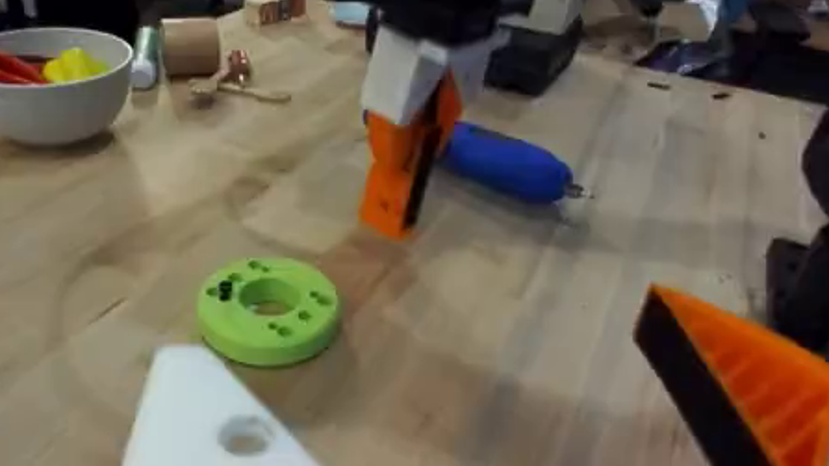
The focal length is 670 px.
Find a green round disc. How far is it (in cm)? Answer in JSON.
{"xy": [267, 301], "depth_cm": 44.3}
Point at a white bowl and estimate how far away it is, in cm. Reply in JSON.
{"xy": [41, 114], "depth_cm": 55.6}
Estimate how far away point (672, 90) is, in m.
0.826
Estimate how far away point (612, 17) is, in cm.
110.7
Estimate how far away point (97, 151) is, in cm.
60.8
